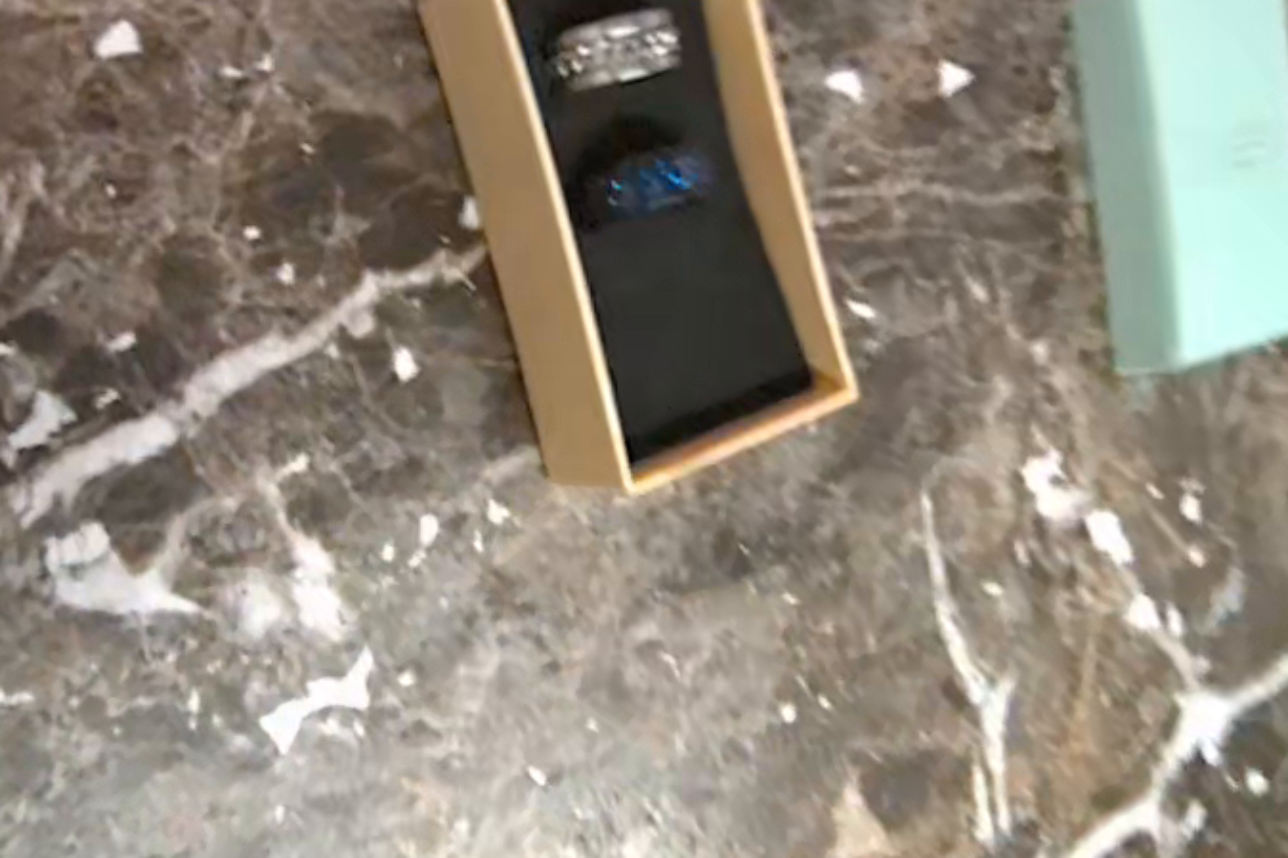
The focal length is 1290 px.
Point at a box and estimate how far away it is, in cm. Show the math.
Pixel: (665, 316)
Opposite edges: (486, 238), (795, 164)
Size in pixels = sqrt((795 - 486)^2 + (238 - 164)^2) = 318 px
True size: about 5.2 cm
Depth = focal length * true size / size in pixels = 1290 * 5.2 / 318 = 21.1 cm
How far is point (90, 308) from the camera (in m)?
0.180
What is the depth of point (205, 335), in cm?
18.8
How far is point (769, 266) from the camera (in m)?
0.215
